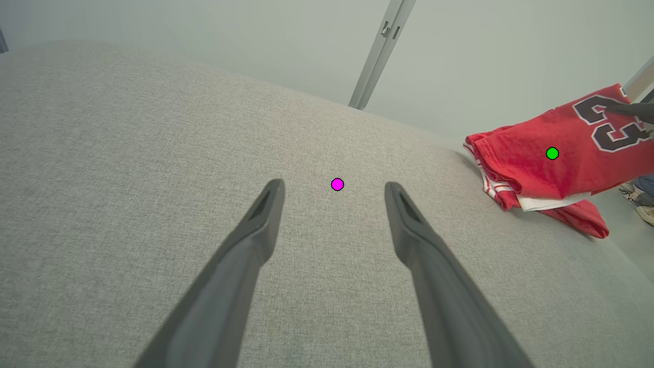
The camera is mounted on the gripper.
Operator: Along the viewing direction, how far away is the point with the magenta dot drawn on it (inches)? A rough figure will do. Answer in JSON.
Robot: {"result_in": 11}
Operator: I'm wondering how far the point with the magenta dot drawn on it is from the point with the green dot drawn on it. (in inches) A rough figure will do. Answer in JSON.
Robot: {"result_in": 13}
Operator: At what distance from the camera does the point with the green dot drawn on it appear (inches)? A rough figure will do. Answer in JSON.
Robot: {"result_in": 14}
